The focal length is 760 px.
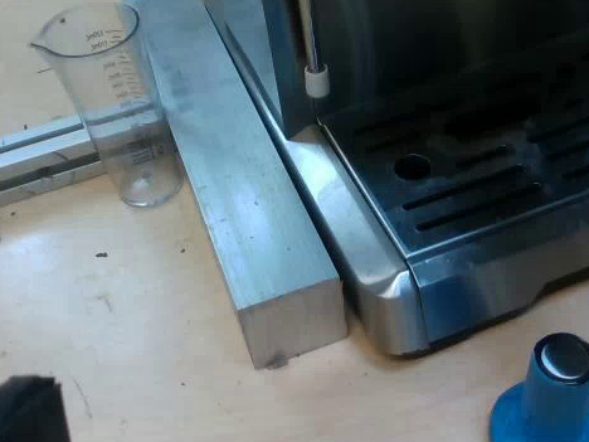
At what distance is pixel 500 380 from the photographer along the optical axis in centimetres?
36.4

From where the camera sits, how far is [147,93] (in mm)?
437

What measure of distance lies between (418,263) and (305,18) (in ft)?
0.432

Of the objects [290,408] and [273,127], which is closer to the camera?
[290,408]

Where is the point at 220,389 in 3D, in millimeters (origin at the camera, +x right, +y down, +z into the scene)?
(-37, 85, 382)

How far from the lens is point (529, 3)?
0.422m

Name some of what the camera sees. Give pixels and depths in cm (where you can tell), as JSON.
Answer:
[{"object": "aluminium bar", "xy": [252, 222], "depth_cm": 38.8}, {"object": "wooden table", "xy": [139, 348], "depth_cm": 40.8}, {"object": "measuring glass", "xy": [113, 97]}, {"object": "drip tray", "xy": [478, 203], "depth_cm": 37.0}, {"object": "espresso machine", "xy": [415, 285], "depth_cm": 34.5}]

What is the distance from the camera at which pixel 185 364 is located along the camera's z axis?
396 mm

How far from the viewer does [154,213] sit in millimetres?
478

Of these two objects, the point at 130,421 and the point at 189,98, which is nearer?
the point at 130,421

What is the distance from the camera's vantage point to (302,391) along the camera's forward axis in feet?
1.231

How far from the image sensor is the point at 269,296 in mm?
353

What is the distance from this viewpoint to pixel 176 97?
0.470m

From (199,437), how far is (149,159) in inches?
6.83

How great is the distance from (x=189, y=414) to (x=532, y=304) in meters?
0.184

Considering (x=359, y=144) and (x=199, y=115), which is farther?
(x=199, y=115)

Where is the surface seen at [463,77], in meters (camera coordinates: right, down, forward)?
(0.096, -0.082, 0.436)

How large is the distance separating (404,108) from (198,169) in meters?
0.119
